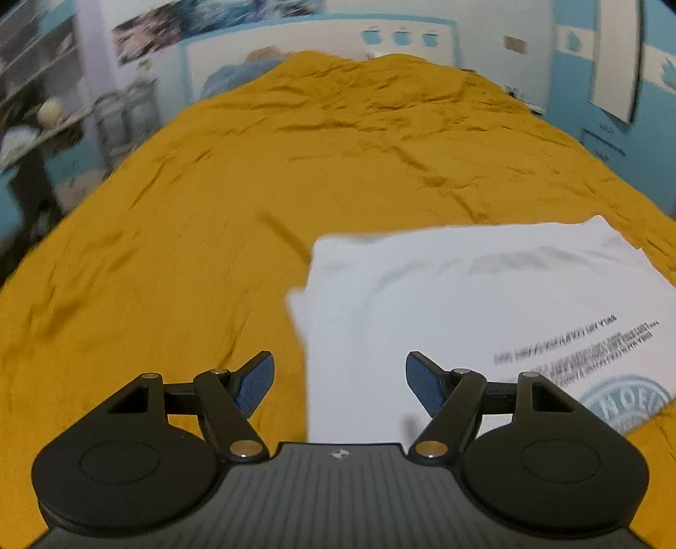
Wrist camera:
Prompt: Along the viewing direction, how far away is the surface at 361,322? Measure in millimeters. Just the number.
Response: 282

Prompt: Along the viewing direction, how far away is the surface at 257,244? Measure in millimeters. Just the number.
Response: 403

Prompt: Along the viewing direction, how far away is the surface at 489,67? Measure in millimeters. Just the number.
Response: 1461

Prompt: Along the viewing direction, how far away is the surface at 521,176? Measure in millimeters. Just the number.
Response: 528

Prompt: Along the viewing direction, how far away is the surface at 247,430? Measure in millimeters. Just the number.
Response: 66

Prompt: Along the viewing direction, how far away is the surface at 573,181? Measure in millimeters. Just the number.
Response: 524

